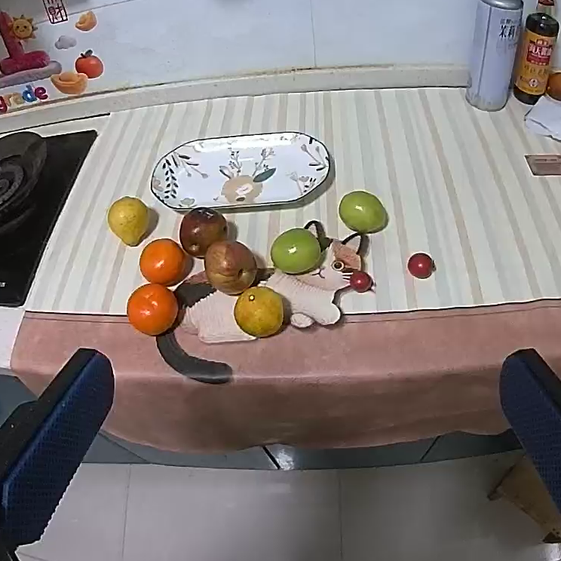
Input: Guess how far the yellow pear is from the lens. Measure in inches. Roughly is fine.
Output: 25
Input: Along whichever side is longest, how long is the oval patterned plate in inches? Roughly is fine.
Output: 12
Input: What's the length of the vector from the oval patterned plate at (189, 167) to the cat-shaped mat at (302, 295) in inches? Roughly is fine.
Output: 12
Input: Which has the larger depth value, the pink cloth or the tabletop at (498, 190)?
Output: tabletop
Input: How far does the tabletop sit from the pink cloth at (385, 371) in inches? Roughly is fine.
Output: 14
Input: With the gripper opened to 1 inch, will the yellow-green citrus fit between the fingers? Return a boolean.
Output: false
